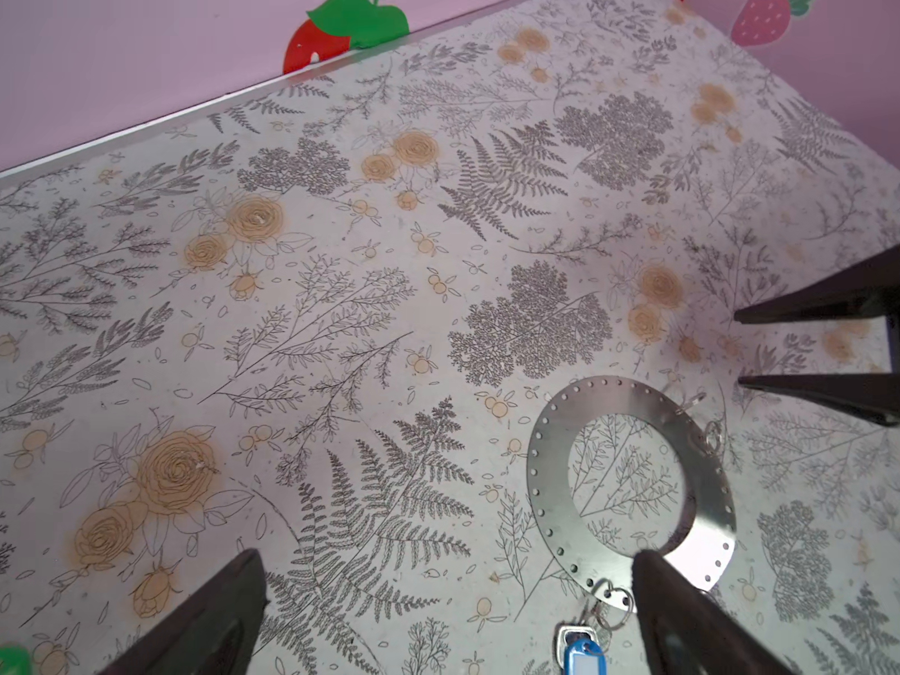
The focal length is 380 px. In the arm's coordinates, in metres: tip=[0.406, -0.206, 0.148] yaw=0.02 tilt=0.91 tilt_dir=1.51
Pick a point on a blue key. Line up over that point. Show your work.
Blue key: pixel (581, 648)
Going straight down, the gripper lands at: (422, 557)
Error right in the picture ≈ 0.090 m
Error up in the picture ≈ -0.043 m
Picture right, in the arm's axes = (cos(yaw), sin(yaw)) = (cos(0.02), sin(0.02)) = (1.000, 0.020)
Picture up, in the arm's axes = (-sin(yaw), cos(yaw)) = (-0.020, 1.000)
Move = error right * picture right + error up * picture up = 0.090 * (1.000, 0.020) + (-0.043) * (-0.020, 1.000) = (0.091, -0.041) m
Target = tip + move = (0.406, -0.206) + (0.091, -0.041) = (0.497, -0.247) m
Length of the move = sqrt(0.091^2 + (-0.041)^2) = 0.100 m
Already lined up (within 0.02 m)? 0.100 >= 0.02, so no
